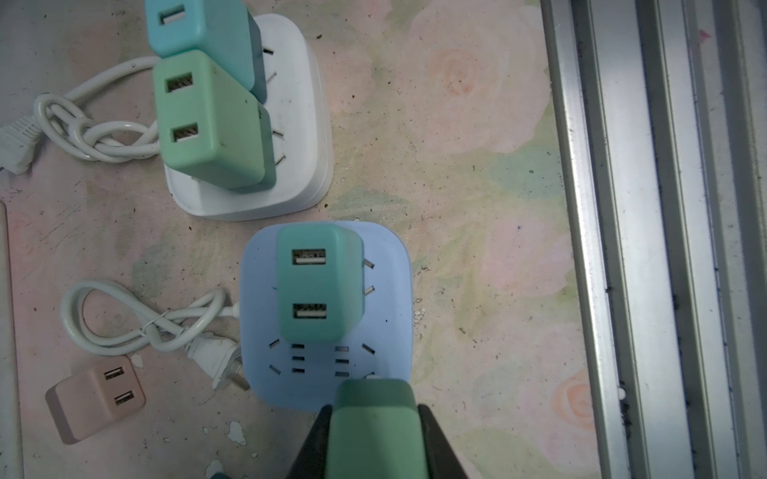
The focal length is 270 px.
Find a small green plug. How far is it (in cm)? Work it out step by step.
Position in the image: (374, 448)
Edge pixels: (329, 428), (422, 428)
Size in pixels = 422 - 329 = 93 px
True size ≈ 2.5 cm
Depth = focal length × true size / size in pixels = 270 × 2.5 / 93 = 7.3 cm
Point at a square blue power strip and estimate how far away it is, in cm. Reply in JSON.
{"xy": [390, 332], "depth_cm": 13.4}
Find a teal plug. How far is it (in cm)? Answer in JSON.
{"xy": [315, 287], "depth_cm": 9.2}
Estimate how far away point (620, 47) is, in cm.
14.3
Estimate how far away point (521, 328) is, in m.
0.153
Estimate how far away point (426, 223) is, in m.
0.160
